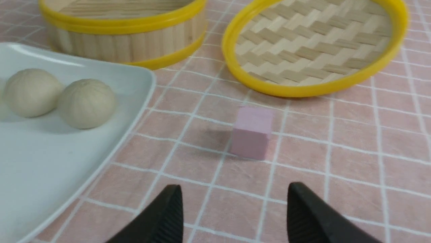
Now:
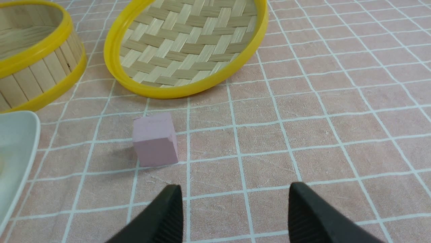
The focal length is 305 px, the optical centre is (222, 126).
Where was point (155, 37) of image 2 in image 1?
[274, 34]
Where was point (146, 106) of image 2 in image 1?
[247, 96]
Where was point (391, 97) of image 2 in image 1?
out of view
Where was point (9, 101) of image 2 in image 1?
[134, 55]
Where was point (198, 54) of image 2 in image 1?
[312, 60]
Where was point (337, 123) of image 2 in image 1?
out of view
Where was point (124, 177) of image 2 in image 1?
[211, 157]
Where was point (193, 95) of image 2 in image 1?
[294, 99]
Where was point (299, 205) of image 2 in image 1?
on the gripper
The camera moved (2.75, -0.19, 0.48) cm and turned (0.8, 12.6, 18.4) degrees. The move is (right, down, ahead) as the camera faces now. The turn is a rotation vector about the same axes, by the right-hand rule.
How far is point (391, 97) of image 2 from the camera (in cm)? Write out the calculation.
In image 1: out of view, so can't triangulate
Depth by eye ≈ 33.7 cm
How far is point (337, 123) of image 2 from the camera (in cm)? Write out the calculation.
In image 1: out of view, so can't triangulate
Depth by eye ≈ 31.3 cm
